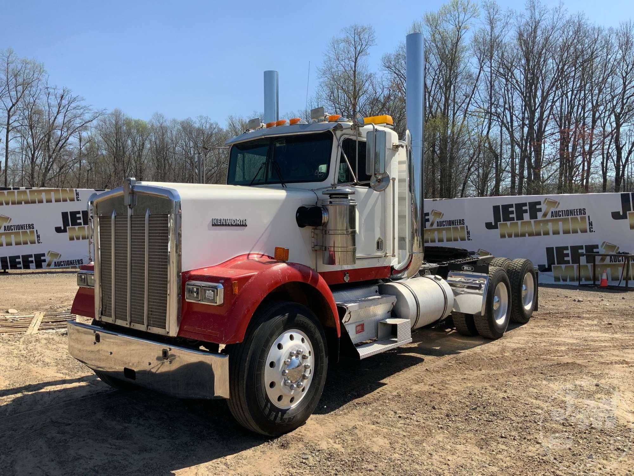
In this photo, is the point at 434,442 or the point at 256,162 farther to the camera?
the point at 256,162

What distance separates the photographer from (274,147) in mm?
5277

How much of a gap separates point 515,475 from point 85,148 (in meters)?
46.5

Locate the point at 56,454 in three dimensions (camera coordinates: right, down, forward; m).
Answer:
(-1.88, 1.56, 3.49)

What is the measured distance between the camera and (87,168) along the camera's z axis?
4362 centimetres

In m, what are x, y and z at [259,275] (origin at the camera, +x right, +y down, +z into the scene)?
(-0.43, 0.28, 3.63)

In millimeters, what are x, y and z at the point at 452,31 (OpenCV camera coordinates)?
(8801, -13391, 31438)

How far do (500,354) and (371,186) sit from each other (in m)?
3.26

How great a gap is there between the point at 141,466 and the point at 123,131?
163 feet

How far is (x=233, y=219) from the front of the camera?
402 centimetres

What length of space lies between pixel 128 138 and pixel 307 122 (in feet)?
157

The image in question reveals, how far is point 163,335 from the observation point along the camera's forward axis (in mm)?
3838

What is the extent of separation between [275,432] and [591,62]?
34.4 m

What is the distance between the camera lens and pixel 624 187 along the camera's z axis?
3175 centimetres

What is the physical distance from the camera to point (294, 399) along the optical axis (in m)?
3.94

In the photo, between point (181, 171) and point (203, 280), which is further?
point (181, 171)

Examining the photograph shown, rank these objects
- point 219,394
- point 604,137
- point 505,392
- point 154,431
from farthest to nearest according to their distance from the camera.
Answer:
1. point 604,137
2. point 505,392
3. point 154,431
4. point 219,394

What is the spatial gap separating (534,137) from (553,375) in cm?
2947

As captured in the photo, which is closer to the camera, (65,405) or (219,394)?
(219,394)

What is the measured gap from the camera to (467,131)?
104ft

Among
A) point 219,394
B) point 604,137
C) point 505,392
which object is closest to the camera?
point 219,394

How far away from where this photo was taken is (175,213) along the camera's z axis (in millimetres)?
3564

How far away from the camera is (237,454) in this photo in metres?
3.56
